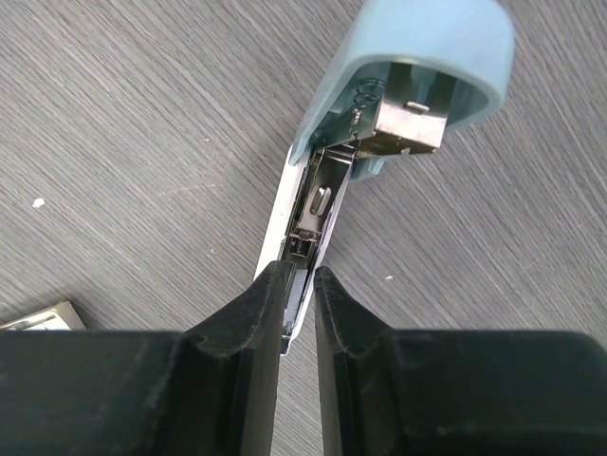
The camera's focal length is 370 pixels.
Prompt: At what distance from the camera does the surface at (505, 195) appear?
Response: Seen from the camera, the surface at (505, 195) lies at a depth of 0.186 meters.

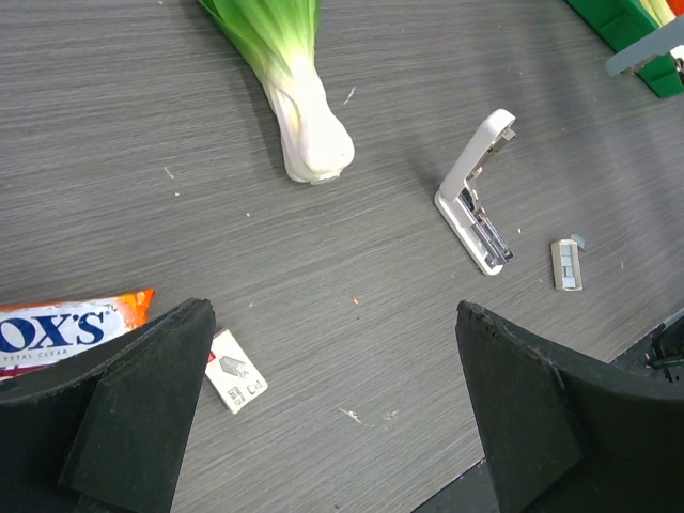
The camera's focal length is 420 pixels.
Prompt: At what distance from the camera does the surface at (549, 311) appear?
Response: Seen from the camera, the surface at (549, 311) lies at a depth of 0.474 meters.

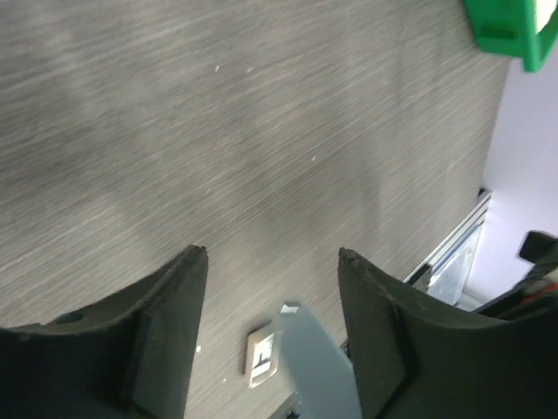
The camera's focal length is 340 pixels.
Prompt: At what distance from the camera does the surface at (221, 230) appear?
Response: Seen from the camera, the surface at (221, 230) lies at a depth of 0.234 meters.

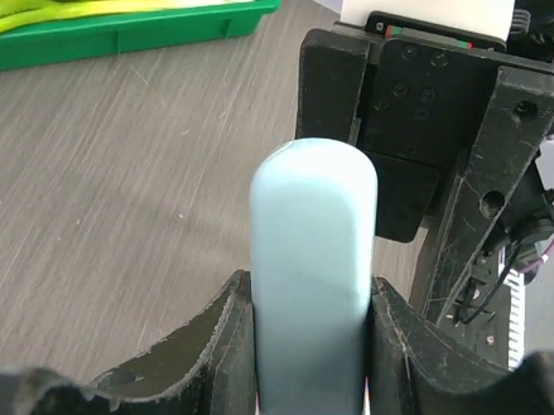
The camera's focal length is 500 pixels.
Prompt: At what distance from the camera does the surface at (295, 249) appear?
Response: Seen from the camera, the surface at (295, 249) lies at a depth of 0.112 meters.

